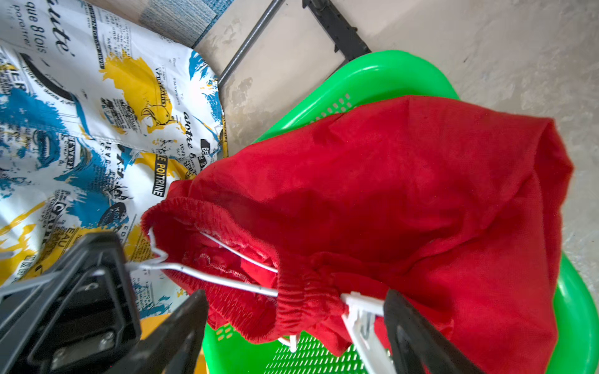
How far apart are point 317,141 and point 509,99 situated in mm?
193

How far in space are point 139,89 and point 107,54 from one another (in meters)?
0.060

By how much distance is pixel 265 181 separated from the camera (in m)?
0.244

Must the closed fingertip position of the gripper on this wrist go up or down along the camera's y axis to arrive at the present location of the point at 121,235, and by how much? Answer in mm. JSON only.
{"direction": "down", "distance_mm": 29}

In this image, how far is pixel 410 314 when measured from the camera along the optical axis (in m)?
0.078

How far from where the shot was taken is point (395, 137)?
18.3cm

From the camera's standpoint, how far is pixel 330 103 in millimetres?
213

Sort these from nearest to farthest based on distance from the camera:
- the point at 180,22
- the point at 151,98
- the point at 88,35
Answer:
the point at 88,35 < the point at 151,98 < the point at 180,22

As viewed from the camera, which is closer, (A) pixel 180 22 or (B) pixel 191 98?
(B) pixel 191 98

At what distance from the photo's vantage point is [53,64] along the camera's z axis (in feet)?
0.971

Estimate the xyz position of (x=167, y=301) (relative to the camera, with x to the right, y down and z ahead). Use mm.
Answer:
(-203, 171, 331)

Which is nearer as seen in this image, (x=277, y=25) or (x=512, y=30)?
(x=512, y=30)

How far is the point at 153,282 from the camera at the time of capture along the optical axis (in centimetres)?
31.4

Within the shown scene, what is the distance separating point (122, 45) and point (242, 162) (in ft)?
1.074

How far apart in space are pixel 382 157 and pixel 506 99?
0.141 meters

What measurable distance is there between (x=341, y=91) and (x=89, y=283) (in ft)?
0.789

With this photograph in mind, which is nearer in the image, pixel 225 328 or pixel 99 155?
pixel 225 328

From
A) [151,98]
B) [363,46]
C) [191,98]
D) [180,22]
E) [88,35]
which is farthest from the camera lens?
[180,22]

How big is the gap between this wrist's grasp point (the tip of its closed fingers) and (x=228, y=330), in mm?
266

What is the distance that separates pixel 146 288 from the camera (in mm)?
310

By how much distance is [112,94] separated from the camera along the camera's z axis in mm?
366

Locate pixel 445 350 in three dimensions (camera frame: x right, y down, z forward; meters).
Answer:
(0.045, 0.047, 0.063)

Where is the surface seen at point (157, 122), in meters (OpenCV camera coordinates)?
(-0.280, -0.117, 0.424)

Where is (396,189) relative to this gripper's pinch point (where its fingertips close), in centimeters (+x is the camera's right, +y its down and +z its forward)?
(9.3, -4.6, 10.0)

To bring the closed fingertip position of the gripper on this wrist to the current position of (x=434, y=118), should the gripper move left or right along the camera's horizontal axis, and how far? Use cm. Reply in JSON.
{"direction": "right", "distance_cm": 10.5}

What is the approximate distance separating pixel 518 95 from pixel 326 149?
0.192m

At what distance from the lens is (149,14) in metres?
0.452
